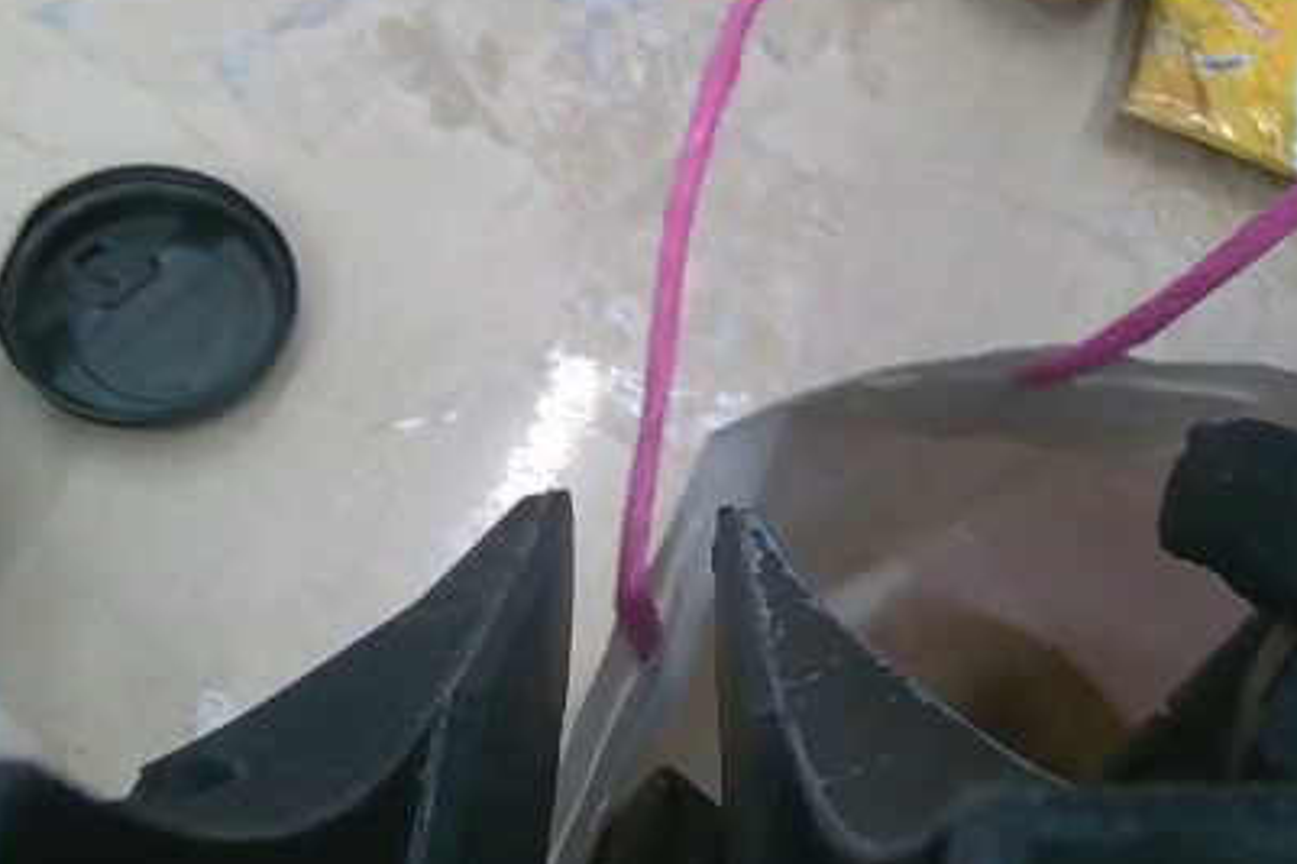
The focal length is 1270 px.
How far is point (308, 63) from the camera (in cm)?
48.8
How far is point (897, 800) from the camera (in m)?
0.069
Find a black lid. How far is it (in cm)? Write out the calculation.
Location: (147, 289)
Endpoints: (19, 233), (274, 361)
Apparent span = sqrt((274 - 19)^2 + (361 - 233)^2) = 285 px
Physical span ≈ 9.1 cm
Distance = focal length * physical span / apparent span = 1270 * 9.1 / 285 = 40.6 cm
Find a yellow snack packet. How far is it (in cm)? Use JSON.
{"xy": [1246, 69], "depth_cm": 54.3}
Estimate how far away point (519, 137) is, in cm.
49.1
